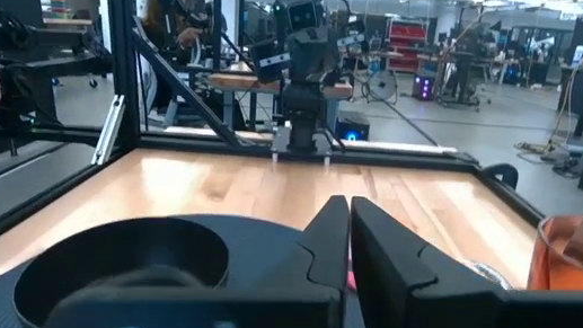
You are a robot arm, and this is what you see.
* **camera range to pixel (521, 33):** 4.8 metres
* **camera range to pixel (526, 47):** 4.8 metres
* **camera range to pixel (452, 11):** 4.7 metres
* **camera range to pixel (50, 258):** 0.3 metres
* **camera range to pixel (512, 198):** 0.6 metres
